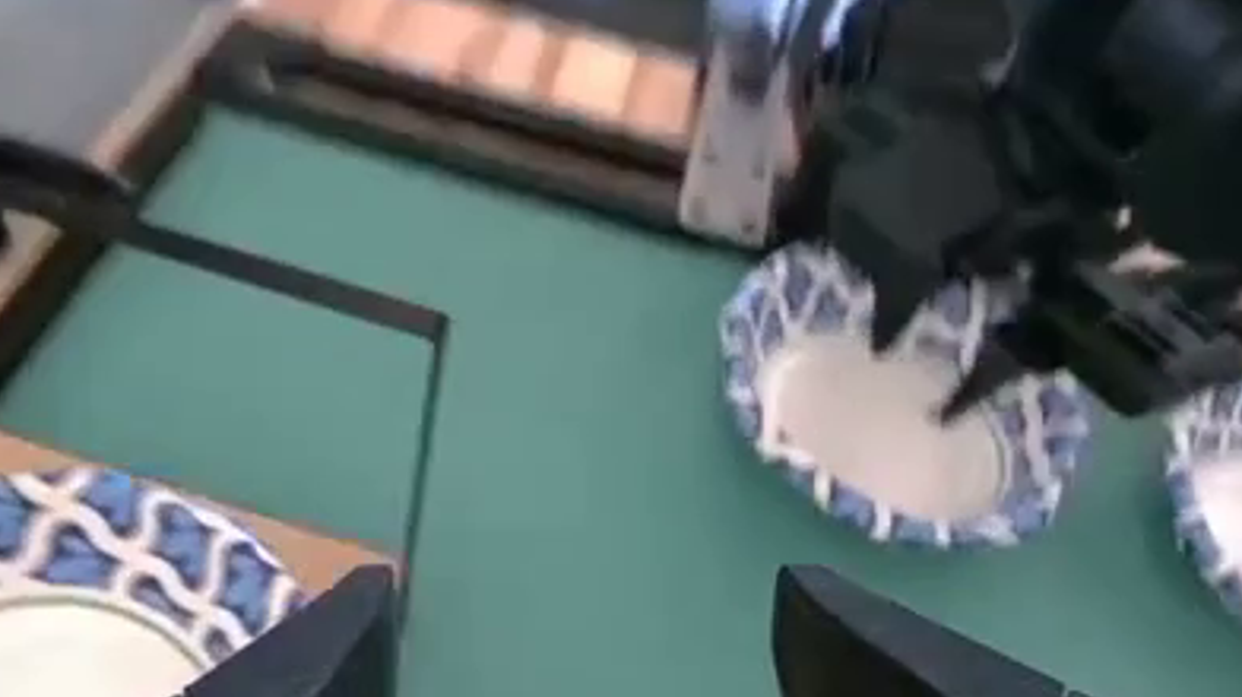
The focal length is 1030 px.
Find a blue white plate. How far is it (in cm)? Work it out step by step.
Position in the image: (945, 486)
Edges: (723, 365), (1081, 446)
Apparent size = sqrt((1081 - 723)**2 + (446 - 365)**2) = 367 px
True size ~ 17.9 cm
Distance from the camera = focal length * true size / apparent size = 1030 * 17.9 / 367 = 50.2 cm
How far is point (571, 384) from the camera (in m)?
0.523
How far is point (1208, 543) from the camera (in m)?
0.465
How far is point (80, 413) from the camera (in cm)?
47.7
